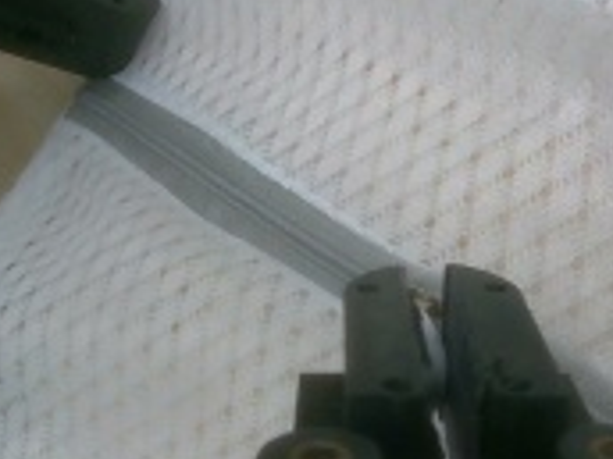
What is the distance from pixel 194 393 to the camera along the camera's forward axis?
0.158 m

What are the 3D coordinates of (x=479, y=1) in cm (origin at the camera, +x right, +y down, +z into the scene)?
(3.4, -4.4, 15.2)

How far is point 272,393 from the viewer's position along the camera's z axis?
145 mm

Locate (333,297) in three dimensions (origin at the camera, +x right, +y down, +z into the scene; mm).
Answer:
(5, 13, 145)

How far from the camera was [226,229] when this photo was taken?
0.168 meters

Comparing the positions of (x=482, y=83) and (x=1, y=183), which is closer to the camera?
(x=482, y=83)

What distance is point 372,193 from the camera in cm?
15.3

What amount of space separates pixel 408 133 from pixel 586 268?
0.045 metres

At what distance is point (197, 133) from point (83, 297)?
4.5 cm

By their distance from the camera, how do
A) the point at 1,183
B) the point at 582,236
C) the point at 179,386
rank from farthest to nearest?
the point at 1,183 → the point at 179,386 → the point at 582,236

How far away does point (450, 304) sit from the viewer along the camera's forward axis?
0.093 metres

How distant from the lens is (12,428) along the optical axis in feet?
0.583

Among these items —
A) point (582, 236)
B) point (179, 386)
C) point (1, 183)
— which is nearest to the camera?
point (582, 236)

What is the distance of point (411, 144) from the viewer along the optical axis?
0.499ft

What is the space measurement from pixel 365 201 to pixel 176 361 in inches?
2.04

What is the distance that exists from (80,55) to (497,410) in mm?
145

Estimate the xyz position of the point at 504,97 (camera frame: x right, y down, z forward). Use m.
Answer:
(0.037, -0.025, 0.145)

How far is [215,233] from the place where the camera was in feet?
0.554

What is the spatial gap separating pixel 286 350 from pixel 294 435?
0.246 feet

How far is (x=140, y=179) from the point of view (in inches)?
7.24

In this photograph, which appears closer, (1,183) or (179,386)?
(179,386)

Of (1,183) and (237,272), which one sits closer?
(237,272)

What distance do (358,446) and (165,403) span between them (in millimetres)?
100
